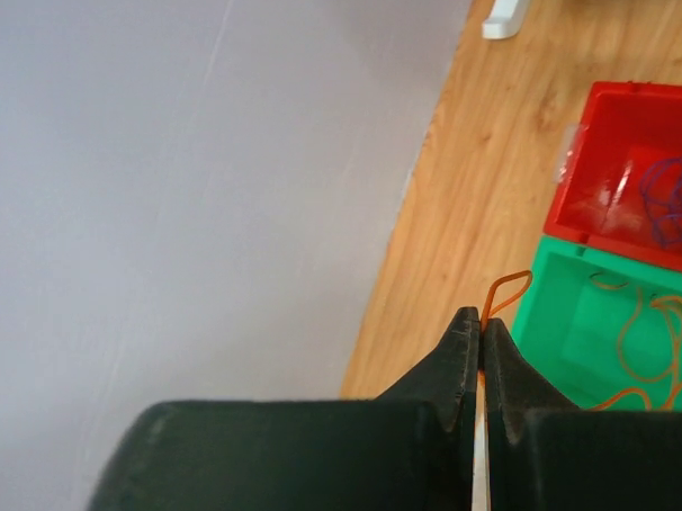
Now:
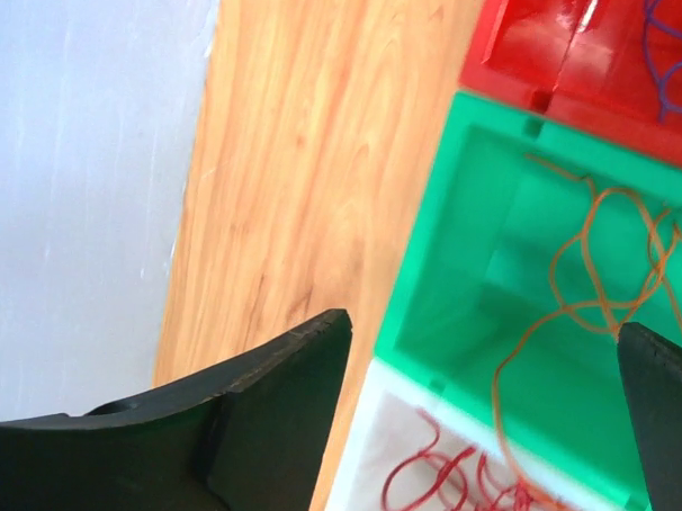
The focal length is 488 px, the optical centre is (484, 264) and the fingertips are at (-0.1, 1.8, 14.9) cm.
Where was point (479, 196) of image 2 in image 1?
[555, 295]
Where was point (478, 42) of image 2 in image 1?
[552, 211]
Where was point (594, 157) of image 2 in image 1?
[612, 264]
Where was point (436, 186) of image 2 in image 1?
[529, 293]
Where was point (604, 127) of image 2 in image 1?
[616, 248]
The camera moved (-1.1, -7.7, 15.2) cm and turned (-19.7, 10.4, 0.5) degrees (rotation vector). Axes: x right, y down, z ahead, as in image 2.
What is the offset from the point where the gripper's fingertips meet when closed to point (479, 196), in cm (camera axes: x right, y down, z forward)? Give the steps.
Match in image 1: (555, 295)
Lens distortion: small
Without the rotation = (555, 295) rotated by (19.7, -10.4, -0.5) degrees = (466, 123)
Parallax in y = 123 - 196 = -73 px
Pixels from centre = 123 - 264 = -141 px
Depth = (focal length · move down - pixels from centre · move ahead) / parallax = (488 · (-7.7) - (-141) · 15.2) / (-73) = (-3757.6 - (-2143.2)) / (-73) = -1614.4 / (-73) = 22.1 cm
Right of the camera = (x - centre x) · depth / focal length = (479 - 484) · 22.1 / 488 = -0.2 cm
Down from the camera = (y - centre y) · depth / focal length = (196 - 264) · 22.1 / 488 = -3.1 cm
From the fingertips = (right, down, depth) - fingertips = (-0.2, -3.1, 22.1) - (-0.1, 1.8, 14.9) = (-0.1, -4.9, 7.2) cm
Between the fingers? no
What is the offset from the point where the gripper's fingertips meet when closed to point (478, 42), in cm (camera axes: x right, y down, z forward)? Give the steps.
Match in image 1: (552, 211)
Lens distortion: small, but the parallax is too slight for a reliable depth
Depth by eye ≈ 17.6 cm
Right of the camera = (x - centre x) · depth / focal length = (478 - 484) · 17.6 / 488 = -0.2 cm
Down from the camera = (y - centre y) · depth / focal length = (42 - 264) · 17.6 / 488 = -8.0 cm
From the fingertips = (right, down, depth) - fingertips = (-0.2, -8.0, 17.6) - (-0.1, 1.8, 14.9) = (-0.1, -9.8, 2.7) cm
Between the fingers? no
